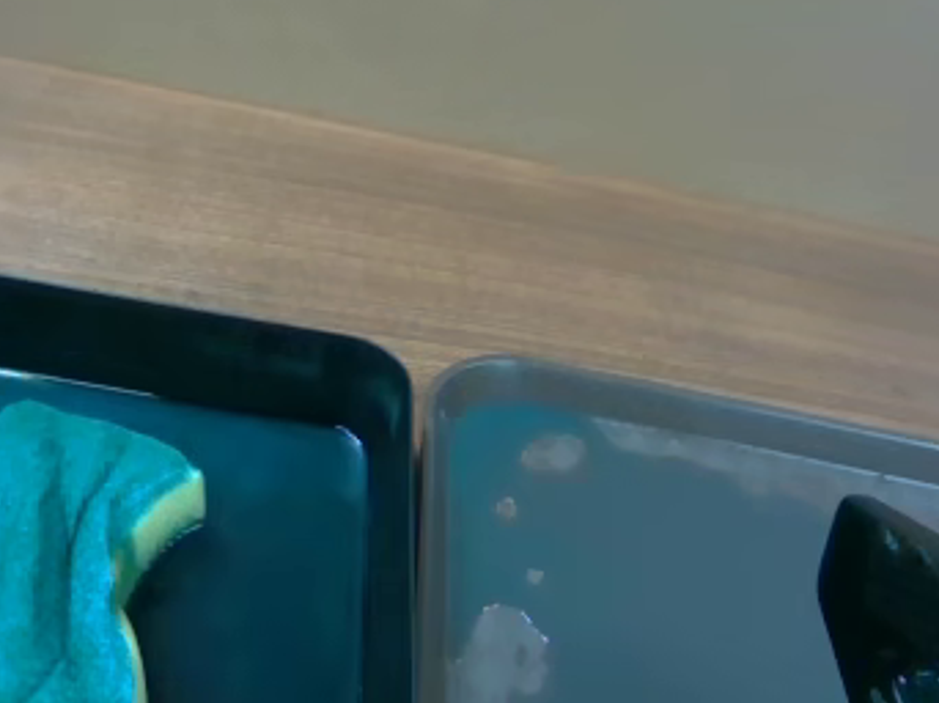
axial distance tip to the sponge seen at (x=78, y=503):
0.132 metres.
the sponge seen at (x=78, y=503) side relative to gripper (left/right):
Left.
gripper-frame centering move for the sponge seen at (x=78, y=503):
Left 0.090 metres, down 0.117 metres.
